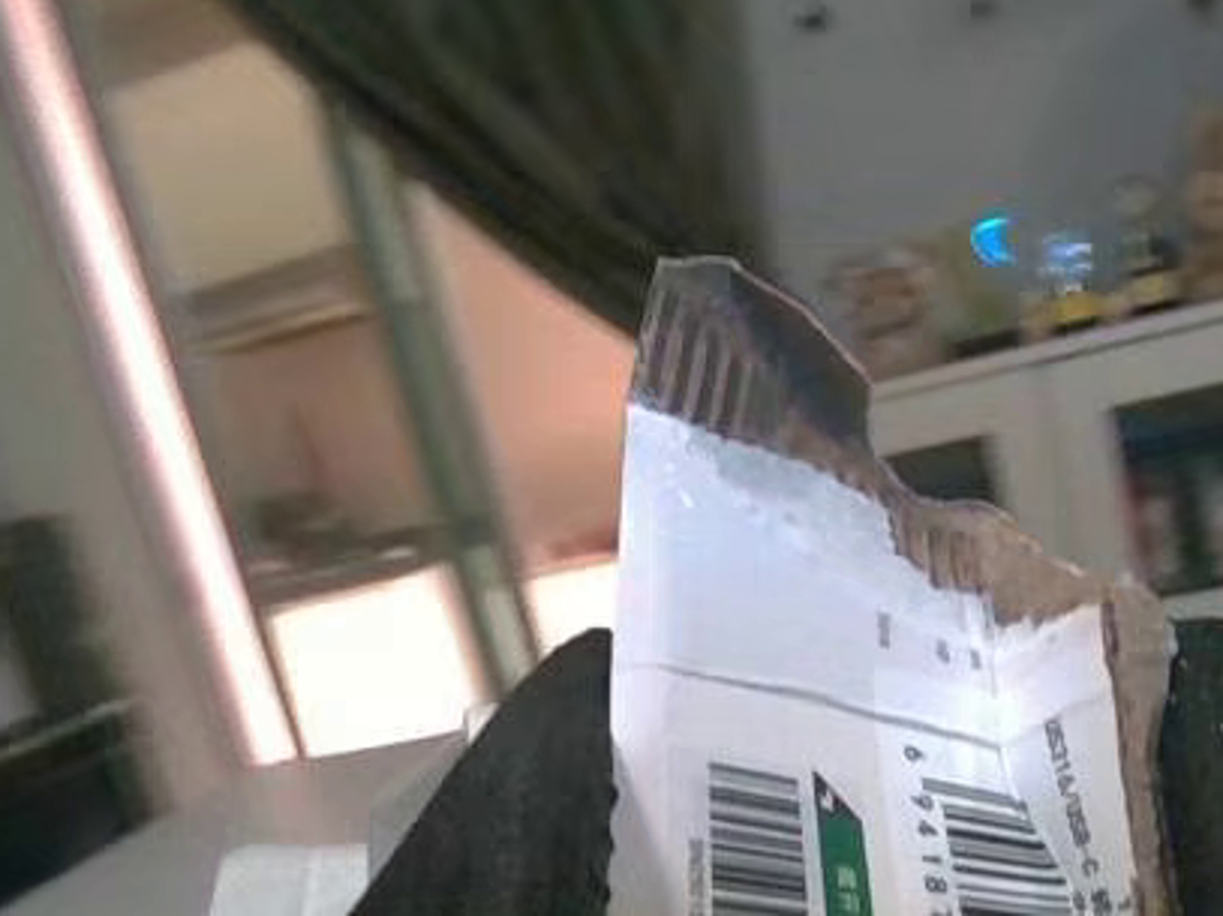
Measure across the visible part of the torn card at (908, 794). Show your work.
Actual span ≈ 4.0 cm
Edge pixels: (621, 790), (1153, 798)
Span in pixels = √((1153 - 621)² + (798 - 790)²) = 532 px
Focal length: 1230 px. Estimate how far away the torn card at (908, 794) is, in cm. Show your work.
Distance from the camera = focal length × actual span / span in pixels = 1230 × 4.0 / 532 = 9.2 cm
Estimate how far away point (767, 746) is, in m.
0.098
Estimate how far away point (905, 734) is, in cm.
10.4
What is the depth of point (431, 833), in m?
0.077
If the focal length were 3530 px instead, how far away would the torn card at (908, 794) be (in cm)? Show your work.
Distance from the camera = focal length × actual span / span in pixels = 3530 × 4.0 / 532 = 26.5 cm
